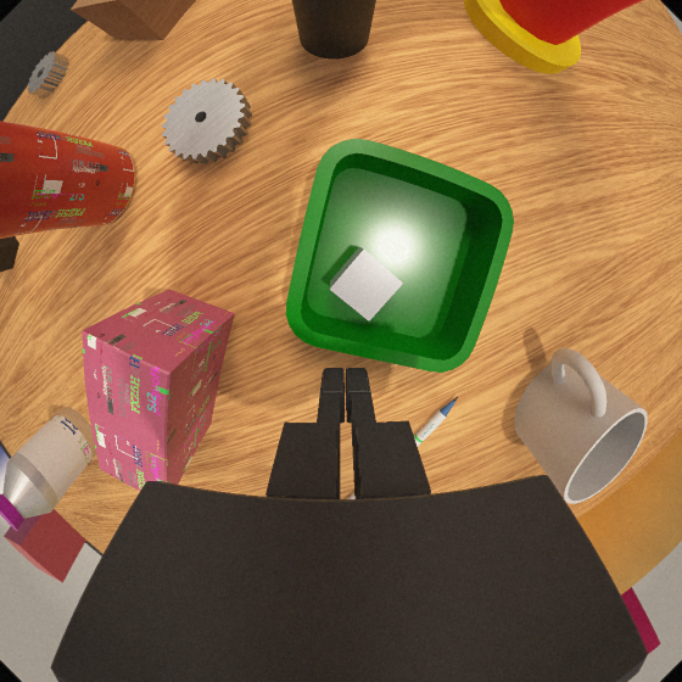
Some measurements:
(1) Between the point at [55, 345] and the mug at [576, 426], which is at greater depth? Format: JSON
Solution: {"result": "point at [55, 345]"}
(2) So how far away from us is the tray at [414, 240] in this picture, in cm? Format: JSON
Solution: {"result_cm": 14.7}
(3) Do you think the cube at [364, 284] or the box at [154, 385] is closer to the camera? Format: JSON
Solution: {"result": "box"}
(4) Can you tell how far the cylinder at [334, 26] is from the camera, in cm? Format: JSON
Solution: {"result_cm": 7.7}
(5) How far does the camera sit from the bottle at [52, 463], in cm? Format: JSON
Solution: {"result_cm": 13.9}
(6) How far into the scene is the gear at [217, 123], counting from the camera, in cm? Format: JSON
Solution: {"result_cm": 11.0}
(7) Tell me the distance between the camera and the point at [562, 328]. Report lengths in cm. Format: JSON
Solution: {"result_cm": 17.0}
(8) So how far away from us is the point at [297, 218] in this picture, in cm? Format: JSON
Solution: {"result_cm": 14.4}
